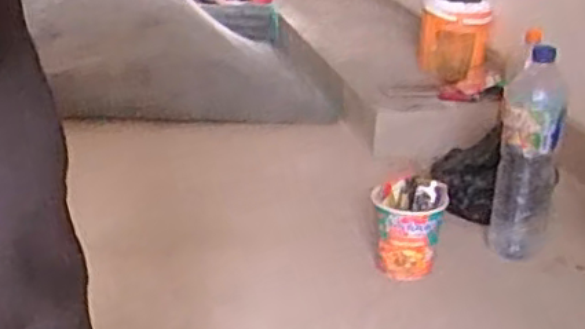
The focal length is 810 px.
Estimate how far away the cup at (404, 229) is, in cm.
115.7
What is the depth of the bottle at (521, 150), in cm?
118.0
